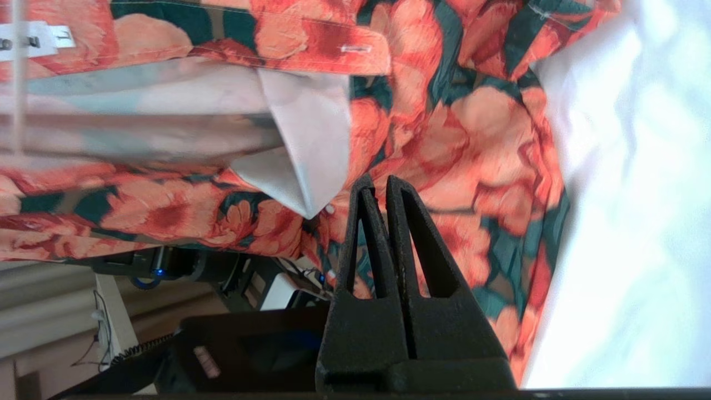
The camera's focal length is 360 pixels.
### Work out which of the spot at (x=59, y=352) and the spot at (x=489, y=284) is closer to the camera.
I'd say the spot at (x=489, y=284).

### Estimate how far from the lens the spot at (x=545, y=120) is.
About 0.259 m from the camera.

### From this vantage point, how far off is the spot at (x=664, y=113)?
Around 0.213 m.

